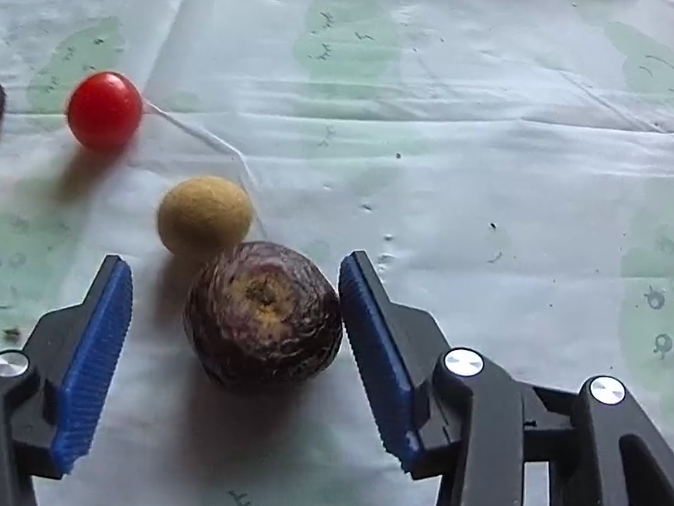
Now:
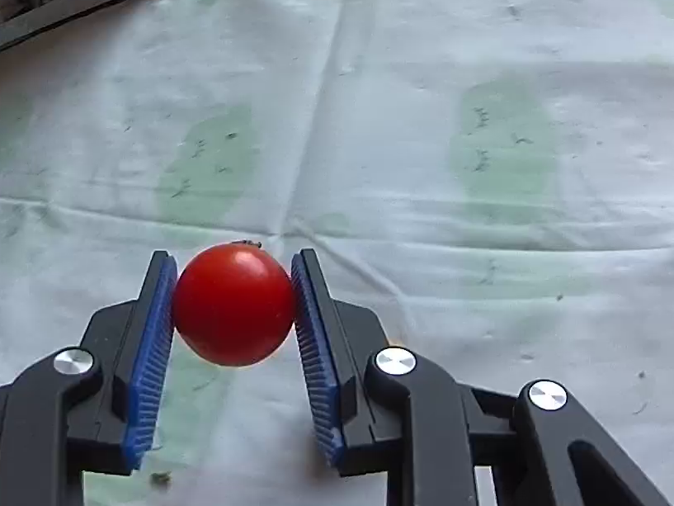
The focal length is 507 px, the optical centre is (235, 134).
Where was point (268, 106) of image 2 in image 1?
[134, 17]
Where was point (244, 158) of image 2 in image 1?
[108, 57]
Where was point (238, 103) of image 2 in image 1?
[108, 17]
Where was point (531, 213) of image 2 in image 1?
[370, 90]
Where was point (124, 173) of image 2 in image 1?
[2, 78]
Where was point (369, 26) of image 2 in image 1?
out of view
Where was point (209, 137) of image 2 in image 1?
[79, 44]
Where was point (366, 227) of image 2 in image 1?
[212, 103]
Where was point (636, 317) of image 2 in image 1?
[481, 176]
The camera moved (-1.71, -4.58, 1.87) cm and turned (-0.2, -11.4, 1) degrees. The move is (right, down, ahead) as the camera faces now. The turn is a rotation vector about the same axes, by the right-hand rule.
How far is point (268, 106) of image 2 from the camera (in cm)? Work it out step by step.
In image 1: (134, 17)
Lens distortion: small
Corrected for the turn = (134, 17) rotated by (0.2, 11.4, -1) degrees = (234, 18)
Disparity in y = 18 - 106 = -88 px
Pixels from centre = 18 - 134 = -116 px
Depth = (focal length * move down - pixels from centre * move ahead) / disparity = (507 * (-4.58) - (-116) * 1.87) / (-88) = (-2322.06 - (-216.92)) / (-88) = -2105.14 / (-88) = 23.9 cm
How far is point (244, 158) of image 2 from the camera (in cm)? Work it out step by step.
In image 1: (108, 57)
Lens distortion: small
Corrected for the turn = (108, 57) rotated by (0.2, 11.4, -1) degrees = (210, 59)
Disparity in y = 59 - 158 = -99 px
Pixels from centre = 59 - 134 = -75 px
Depth = (focal length * move down - pixels from centre * move ahead) / disparity = (507 * (-4.58) - (-75) * 1.87) / (-99) = (-2322.06 - (-140.25)) / (-99) = -2181.81 / (-99) = 22.0 cm
